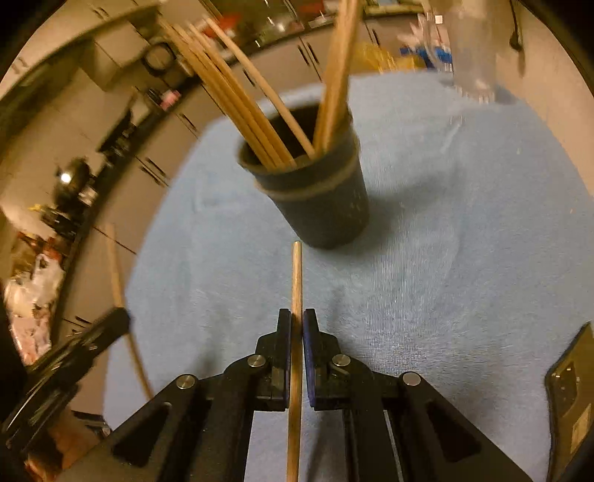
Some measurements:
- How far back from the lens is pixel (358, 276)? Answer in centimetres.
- 17.5 centimetres.
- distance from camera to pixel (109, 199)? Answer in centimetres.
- 70.9 centimetres.
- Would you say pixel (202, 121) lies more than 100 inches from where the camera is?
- No.
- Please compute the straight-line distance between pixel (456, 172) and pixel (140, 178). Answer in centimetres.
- 113.4 centimetres.
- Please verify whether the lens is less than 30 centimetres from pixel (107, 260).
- No.
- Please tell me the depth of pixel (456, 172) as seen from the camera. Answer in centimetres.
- 17.3 centimetres.
